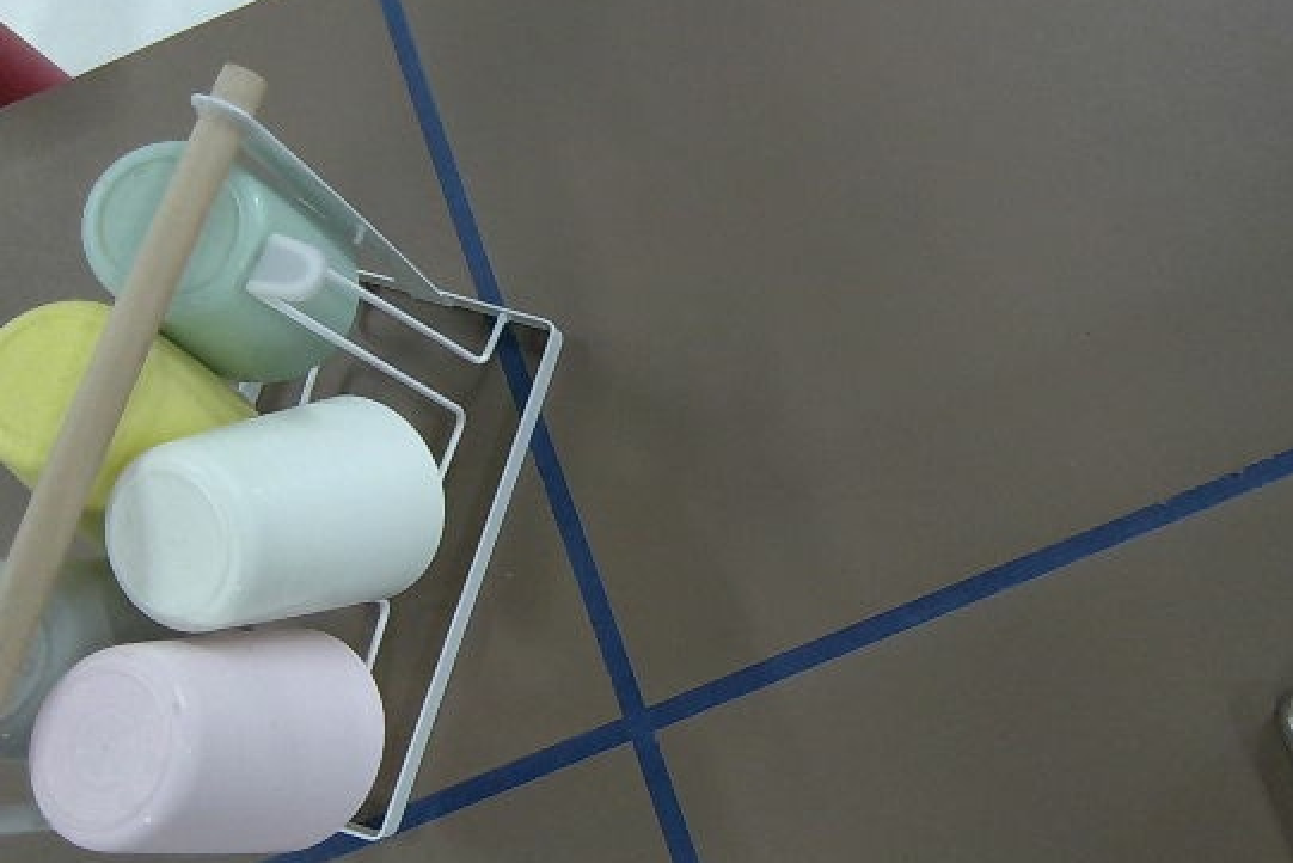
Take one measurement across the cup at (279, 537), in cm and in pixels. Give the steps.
Actual size ≈ 6.3 cm
Opposite edges: (250, 421), (298, 613)
Size in the image = √((298 - 250)² + (613 - 421)²) = 198 px
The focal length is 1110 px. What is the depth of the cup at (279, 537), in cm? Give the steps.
Distance = focal length · actual size / size in the image = 1110 · 6.3 / 198 = 35.3 cm
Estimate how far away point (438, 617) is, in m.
0.475
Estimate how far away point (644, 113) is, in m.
0.519
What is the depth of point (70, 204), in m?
0.541
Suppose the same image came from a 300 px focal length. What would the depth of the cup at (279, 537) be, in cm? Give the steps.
Distance = focal length · actual size / size in the image = 300 · 6.3 / 198 = 9.5 cm
